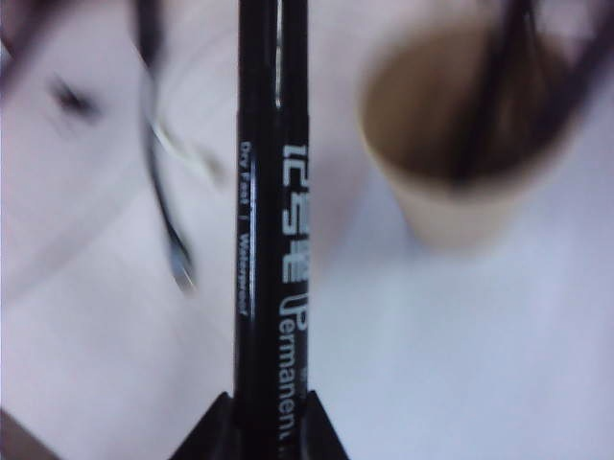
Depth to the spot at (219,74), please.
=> 31.9 centimetres
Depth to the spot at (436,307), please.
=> 22.2 centimetres
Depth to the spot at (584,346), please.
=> 19.9 centimetres
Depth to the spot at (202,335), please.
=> 25.2 centimetres
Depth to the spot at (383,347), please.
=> 22.2 centimetres
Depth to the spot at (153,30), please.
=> 33.7 centimetres
